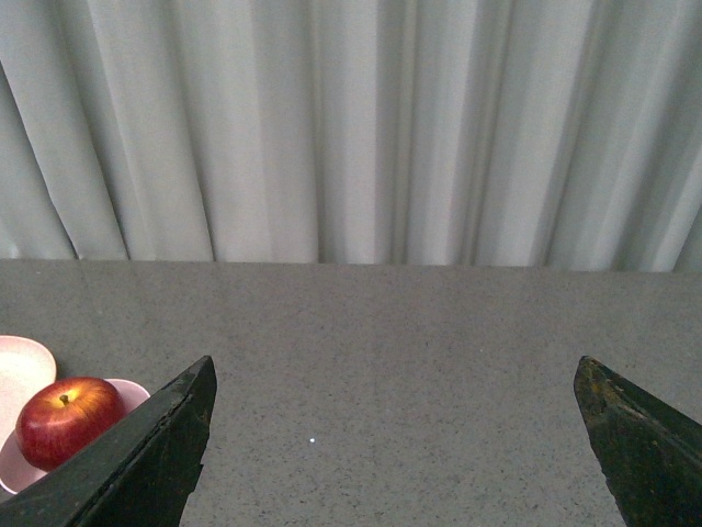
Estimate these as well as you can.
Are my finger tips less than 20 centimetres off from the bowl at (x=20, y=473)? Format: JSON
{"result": false}

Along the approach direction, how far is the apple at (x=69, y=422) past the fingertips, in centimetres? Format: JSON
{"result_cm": 16.2}

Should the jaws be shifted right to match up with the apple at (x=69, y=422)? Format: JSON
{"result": false}

